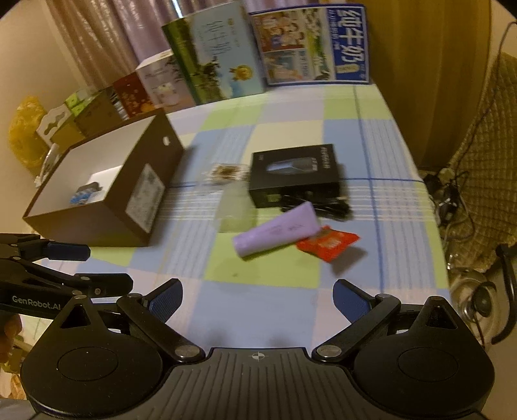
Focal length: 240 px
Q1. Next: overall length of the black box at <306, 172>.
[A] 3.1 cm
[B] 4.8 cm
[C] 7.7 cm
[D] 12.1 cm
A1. D

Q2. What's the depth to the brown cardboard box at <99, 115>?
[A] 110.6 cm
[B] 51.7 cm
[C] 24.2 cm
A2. A

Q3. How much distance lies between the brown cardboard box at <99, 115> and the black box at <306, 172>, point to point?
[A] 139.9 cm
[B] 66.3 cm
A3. A

